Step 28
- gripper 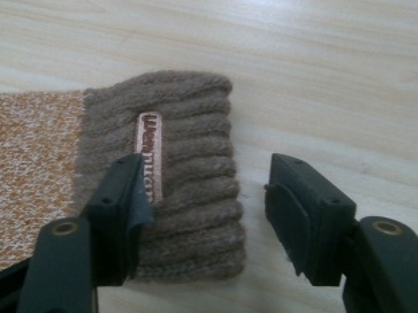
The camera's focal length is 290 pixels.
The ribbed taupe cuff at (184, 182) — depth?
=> about 12.6 cm
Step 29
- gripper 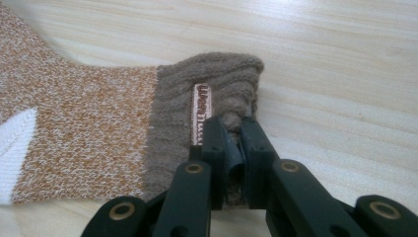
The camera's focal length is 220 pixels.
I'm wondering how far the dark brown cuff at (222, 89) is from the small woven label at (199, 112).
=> about 1.7 cm
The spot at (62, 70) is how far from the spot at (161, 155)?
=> about 12.3 cm
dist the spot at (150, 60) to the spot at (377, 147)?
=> about 15.6 cm
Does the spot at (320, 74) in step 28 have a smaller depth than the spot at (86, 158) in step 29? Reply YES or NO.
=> NO
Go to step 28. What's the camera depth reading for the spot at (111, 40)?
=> about 15.7 cm
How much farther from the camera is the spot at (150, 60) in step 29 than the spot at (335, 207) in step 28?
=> 9.2 cm
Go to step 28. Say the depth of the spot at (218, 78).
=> about 13.9 cm
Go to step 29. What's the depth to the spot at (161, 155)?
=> about 11.1 cm
